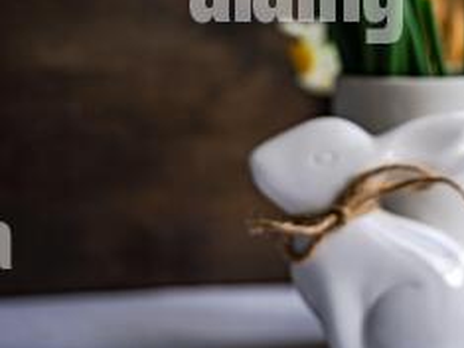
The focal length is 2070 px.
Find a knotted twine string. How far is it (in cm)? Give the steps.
Position in the image: (358, 206)
Edge pixels: (251, 232), (457, 182)
Span in the image = sqrt((457 - 251)^2 + (232 - 182)^2) = 212 px
Real span: about 8.5 cm
Distance = focal length * real span / span in the image = 2070 * 8.5 / 212 = 83.0 cm
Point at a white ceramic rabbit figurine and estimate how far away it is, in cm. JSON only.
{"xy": [386, 267], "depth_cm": 82.7}
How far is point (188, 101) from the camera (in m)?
1.07
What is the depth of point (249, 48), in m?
1.07
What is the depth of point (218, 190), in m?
1.08
